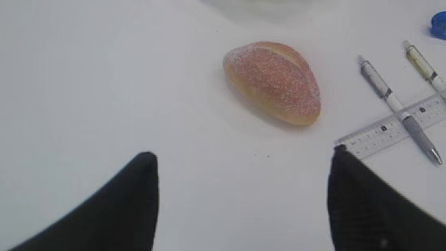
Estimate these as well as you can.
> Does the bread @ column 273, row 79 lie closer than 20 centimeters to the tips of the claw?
No.
